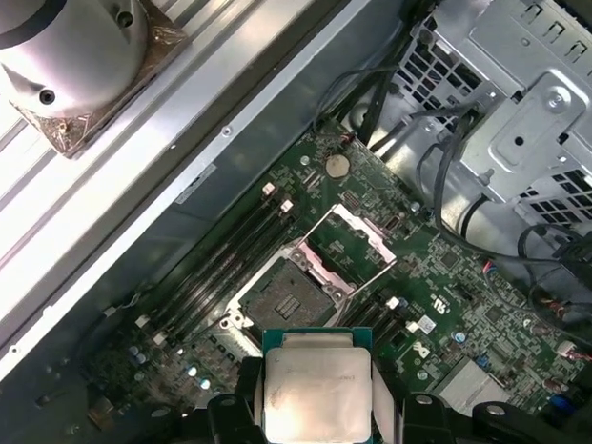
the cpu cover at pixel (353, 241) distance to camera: 31.9 centimetres.
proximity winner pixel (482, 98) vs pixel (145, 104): Pixel (482, 98).
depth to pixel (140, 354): 30.8 centimetres.
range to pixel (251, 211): 31.7 centimetres.
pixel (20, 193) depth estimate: 35.1 centimetres.
